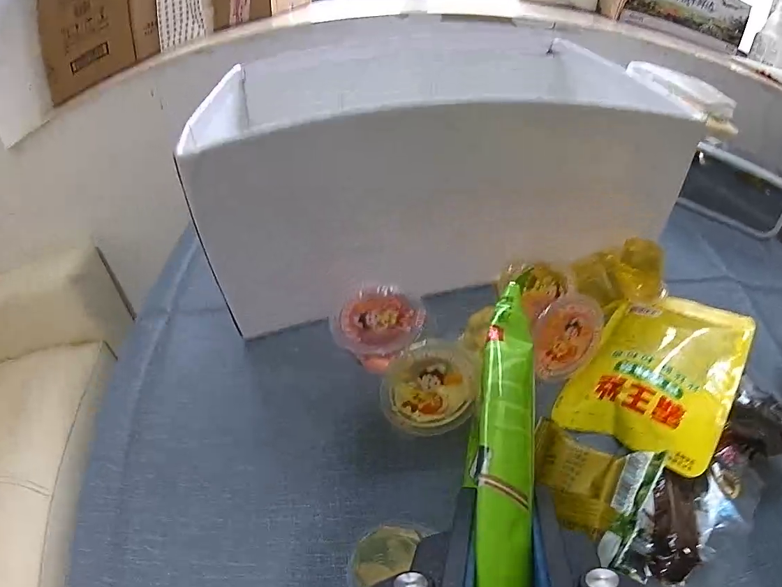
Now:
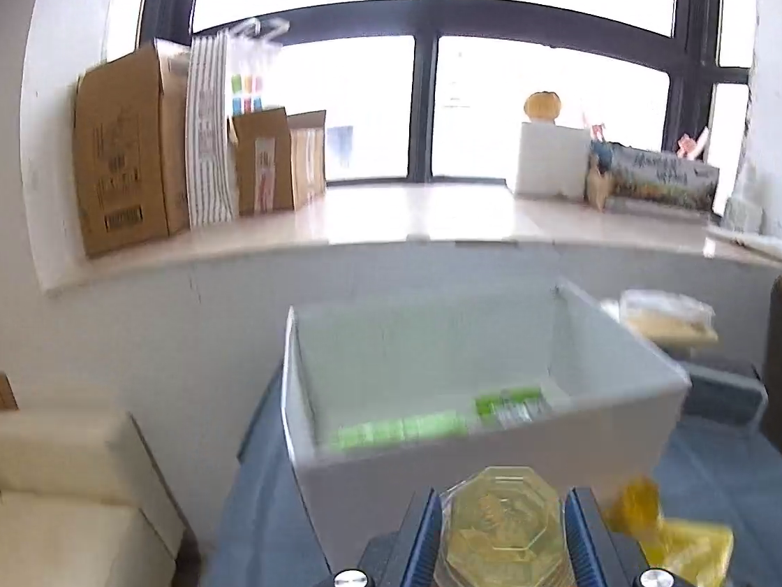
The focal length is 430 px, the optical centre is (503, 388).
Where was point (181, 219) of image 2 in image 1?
[150, 46]
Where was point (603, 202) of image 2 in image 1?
[618, 13]
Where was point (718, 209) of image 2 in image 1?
[745, 45]
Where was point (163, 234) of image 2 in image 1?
[131, 62]
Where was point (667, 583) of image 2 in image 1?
on the gripper
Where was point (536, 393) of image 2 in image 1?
hidden
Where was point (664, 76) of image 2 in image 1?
out of view
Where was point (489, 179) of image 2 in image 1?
out of view
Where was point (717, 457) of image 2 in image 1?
[733, 250]
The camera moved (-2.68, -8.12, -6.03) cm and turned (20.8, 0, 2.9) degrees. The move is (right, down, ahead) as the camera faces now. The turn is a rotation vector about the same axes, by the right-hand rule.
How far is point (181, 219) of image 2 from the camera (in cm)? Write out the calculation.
In image 1: (150, 46)
Lens distortion: too large to triangulate
Estimated depth ≈ 60.2 cm
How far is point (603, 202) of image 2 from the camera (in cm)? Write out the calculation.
In image 1: (618, 13)
Lens distortion: too large to triangulate
Estimated depth ≈ 82.4 cm
